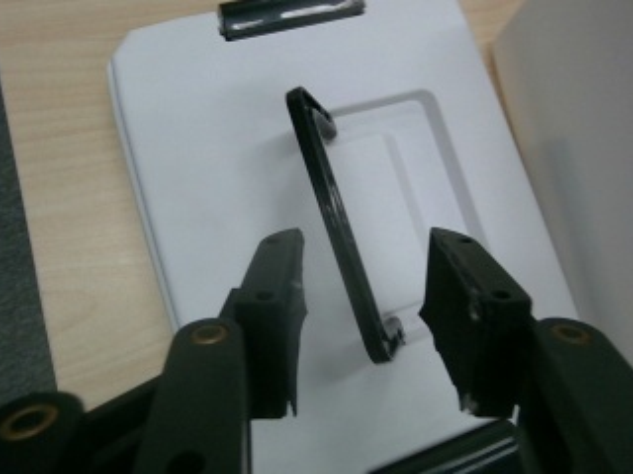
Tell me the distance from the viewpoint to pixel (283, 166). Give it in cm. Somewhere near 18.8 cm.
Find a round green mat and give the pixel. I'd need a view that shows the round green mat, and this one doesn't.
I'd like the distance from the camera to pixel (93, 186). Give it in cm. Roughly 20.3 cm.
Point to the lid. (202, 149)
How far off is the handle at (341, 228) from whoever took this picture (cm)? Maybe 15.1 cm.
